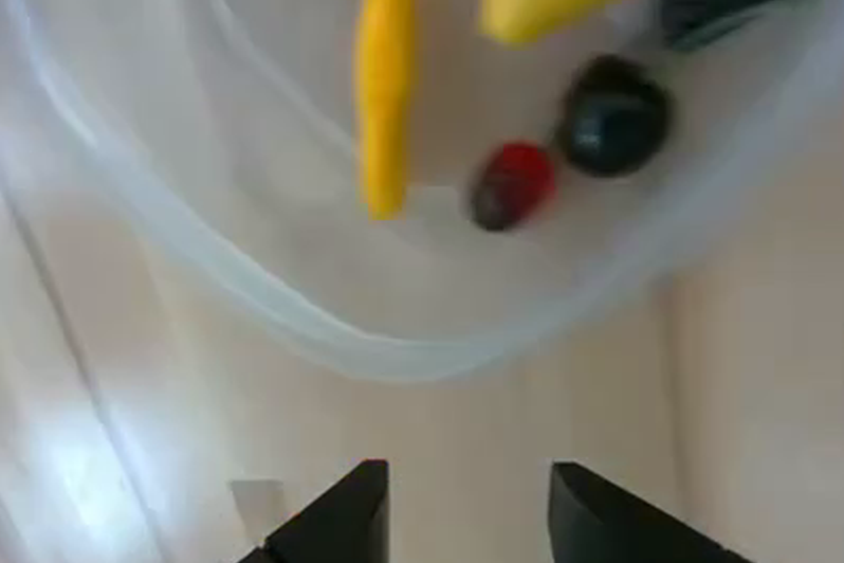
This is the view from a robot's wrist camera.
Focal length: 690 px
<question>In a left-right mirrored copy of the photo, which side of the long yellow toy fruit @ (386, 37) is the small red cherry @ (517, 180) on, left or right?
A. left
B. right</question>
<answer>A</answer>
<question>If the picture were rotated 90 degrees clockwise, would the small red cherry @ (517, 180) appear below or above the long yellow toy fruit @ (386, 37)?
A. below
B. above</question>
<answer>A</answer>
